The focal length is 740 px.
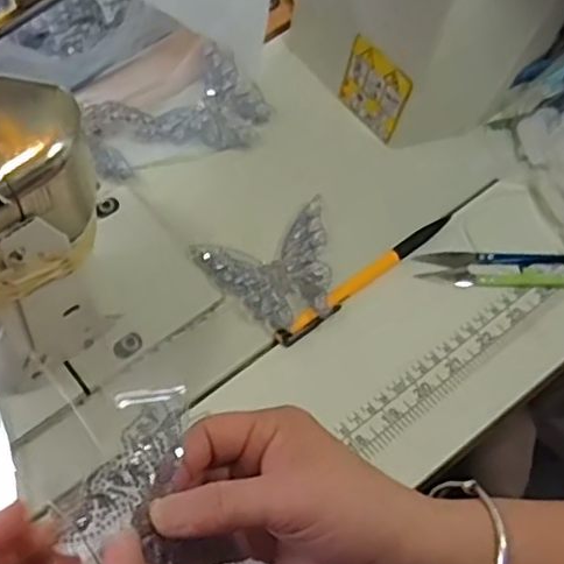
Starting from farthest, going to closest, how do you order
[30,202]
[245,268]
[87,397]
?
1. [245,268]
2. [87,397]
3. [30,202]

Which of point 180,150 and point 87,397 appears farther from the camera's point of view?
point 180,150

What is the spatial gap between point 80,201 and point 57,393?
0.13m

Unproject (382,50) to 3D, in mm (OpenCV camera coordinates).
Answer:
(57, -135, 469)

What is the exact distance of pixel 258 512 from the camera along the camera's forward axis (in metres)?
0.29

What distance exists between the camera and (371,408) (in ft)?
1.40

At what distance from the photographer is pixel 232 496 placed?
290 mm

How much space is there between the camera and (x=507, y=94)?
52.3 centimetres

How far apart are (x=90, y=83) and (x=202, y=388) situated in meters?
0.23

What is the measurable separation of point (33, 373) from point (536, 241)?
0.32m

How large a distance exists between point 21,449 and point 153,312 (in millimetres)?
110

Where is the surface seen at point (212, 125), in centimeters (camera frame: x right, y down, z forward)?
(-4.8, -10.1, 49.6)

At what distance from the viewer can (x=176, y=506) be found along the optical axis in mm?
292

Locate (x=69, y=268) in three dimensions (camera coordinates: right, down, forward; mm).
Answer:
(-97, -6, 330)

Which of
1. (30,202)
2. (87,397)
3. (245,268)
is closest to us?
(30,202)

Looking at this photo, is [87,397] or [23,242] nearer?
[23,242]

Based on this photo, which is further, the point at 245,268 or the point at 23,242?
the point at 245,268

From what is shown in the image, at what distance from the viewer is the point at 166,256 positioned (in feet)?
1.49

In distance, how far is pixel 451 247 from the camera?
0.49 metres

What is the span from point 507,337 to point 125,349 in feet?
0.73

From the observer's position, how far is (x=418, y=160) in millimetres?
520

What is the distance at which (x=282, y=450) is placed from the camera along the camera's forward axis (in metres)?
0.31

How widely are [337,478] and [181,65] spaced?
0.33 meters
